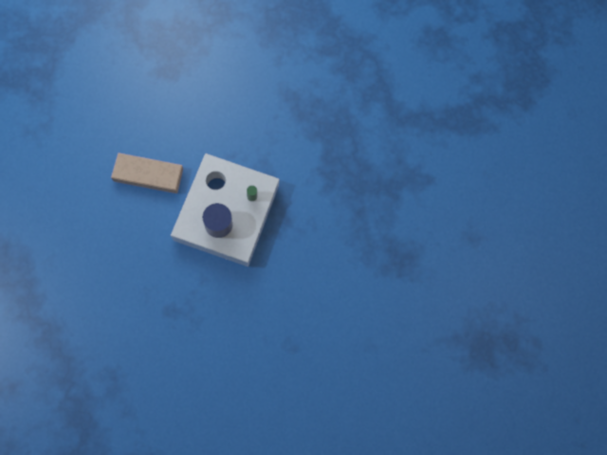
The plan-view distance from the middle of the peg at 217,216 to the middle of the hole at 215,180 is 3.8 cm.
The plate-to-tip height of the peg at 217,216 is 2.1 cm.
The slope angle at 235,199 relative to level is 0°.
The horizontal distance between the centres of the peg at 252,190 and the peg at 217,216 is 3.6 cm.
